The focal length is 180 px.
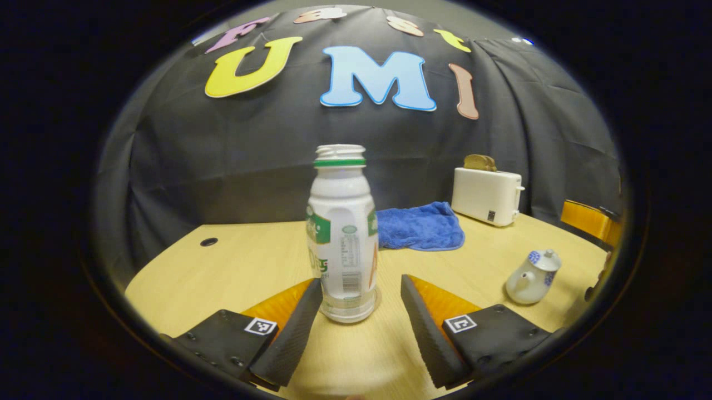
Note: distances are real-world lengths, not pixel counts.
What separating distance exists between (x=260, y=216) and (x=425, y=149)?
58.2 cm

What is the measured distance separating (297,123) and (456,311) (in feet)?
1.75

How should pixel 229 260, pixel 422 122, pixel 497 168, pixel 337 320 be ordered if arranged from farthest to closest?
pixel 497 168 → pixel 422 122 → pixel 229 260 → pixel 337 320

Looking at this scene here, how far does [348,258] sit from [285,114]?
479mm

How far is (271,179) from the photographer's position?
0.46m

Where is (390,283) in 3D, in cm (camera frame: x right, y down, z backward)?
(5.3, 14.0, -24.8)

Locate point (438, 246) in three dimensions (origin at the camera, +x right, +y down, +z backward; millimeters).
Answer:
(175, 103, -344)

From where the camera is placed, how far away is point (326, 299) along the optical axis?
15.1 cm

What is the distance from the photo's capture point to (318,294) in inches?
5.07

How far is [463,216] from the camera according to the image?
1.767 feet

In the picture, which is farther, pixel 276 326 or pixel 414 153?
pixel 414 153

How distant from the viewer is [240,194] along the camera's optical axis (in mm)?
448

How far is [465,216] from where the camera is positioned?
53.2cm

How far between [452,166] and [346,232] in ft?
2.03

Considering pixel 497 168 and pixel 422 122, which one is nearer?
pixel 422 122

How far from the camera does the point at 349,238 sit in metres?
0.13

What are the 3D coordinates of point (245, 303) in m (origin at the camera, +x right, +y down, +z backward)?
(-0.163, 0.165, -0.183)

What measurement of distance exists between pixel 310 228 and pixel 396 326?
0.17 metres

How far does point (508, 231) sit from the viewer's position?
382mm

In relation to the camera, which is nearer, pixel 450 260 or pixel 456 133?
pixel 450 260

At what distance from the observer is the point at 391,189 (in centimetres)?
55.1

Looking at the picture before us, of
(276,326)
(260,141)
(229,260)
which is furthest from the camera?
(260,141)

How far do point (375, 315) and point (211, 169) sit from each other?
58.1 centimetres
